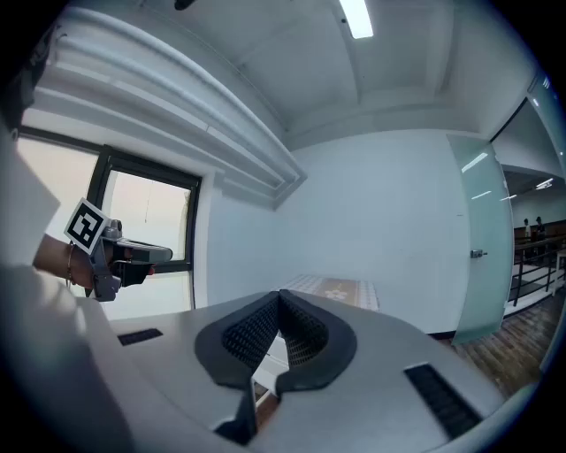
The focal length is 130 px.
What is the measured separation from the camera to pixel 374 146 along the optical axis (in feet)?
4.23

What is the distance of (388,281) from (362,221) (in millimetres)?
699

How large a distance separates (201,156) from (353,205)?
1600 mm

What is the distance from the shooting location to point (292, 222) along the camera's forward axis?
175.2 centimetres

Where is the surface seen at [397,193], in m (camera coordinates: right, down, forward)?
(1.233, -0.326, 1.154)

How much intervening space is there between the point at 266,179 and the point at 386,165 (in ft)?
4.88

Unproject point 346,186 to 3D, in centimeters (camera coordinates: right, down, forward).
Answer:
(74.4, -43.8, 144.4)

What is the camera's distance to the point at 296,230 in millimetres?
1707

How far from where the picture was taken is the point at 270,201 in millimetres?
1838

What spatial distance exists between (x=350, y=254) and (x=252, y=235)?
3.684 ft

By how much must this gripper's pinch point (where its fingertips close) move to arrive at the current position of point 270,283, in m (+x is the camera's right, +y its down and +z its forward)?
(-0.162, 0.767, 1.625)

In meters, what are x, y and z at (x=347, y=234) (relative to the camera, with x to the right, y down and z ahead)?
(0.717, 0.115, 1.396)

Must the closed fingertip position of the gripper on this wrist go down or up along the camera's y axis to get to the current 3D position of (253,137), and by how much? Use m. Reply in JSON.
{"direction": "up", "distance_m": 0.821}

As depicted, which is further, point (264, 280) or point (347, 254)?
point (264, 280)

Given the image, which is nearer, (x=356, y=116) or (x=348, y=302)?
(x=348, y=302)

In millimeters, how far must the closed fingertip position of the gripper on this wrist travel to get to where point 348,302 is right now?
928

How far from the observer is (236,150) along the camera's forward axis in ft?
3.83

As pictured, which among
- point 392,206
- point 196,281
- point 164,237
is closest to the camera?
point 164,237

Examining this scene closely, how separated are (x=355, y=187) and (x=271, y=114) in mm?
1732

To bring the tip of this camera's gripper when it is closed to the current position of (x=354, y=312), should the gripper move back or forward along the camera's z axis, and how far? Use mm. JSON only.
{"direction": "back", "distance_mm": 40}

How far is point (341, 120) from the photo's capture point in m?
1.53

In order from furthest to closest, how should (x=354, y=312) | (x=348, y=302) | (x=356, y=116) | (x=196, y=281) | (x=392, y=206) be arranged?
(x=356, y=116)
(x=392, y=206)
(x=196, y=281)
(x=348, y=302)
(x=354, y=312)

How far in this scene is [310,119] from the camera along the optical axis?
1774mm

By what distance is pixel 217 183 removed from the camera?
42.78 inches

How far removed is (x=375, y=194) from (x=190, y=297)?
220.9cm

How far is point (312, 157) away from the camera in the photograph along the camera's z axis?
5.512 ft
